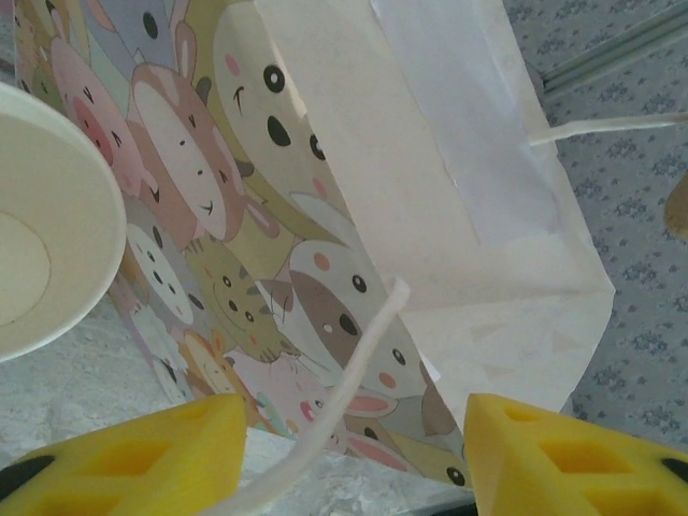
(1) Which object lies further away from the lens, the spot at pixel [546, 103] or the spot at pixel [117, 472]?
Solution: spot at pixel [546, 103]
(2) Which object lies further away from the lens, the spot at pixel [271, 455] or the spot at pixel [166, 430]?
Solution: spot at pixel [271, 455]
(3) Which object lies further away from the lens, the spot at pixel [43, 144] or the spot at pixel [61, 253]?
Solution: spot at pixel [61, 253]
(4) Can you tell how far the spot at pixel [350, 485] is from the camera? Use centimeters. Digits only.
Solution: 39.1
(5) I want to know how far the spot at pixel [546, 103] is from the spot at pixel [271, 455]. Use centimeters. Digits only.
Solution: 87.7
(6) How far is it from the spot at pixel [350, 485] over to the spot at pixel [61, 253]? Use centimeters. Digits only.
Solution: 31.8
